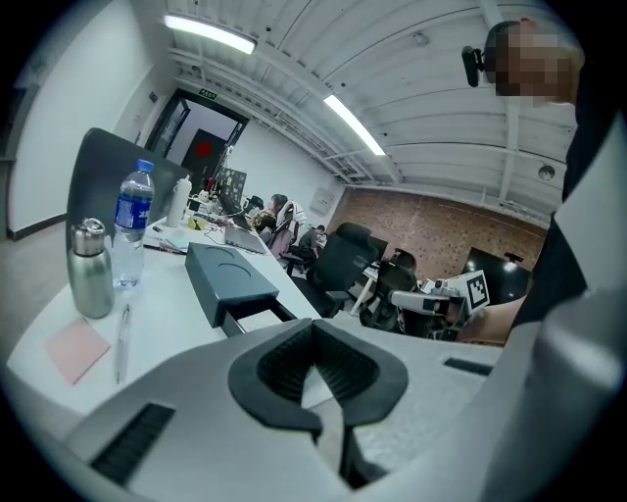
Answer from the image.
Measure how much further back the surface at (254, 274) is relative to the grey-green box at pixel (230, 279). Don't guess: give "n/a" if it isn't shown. ~0.08 m
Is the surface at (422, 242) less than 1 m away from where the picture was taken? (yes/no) no
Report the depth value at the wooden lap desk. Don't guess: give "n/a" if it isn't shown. n/a
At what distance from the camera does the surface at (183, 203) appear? ~0.50 m
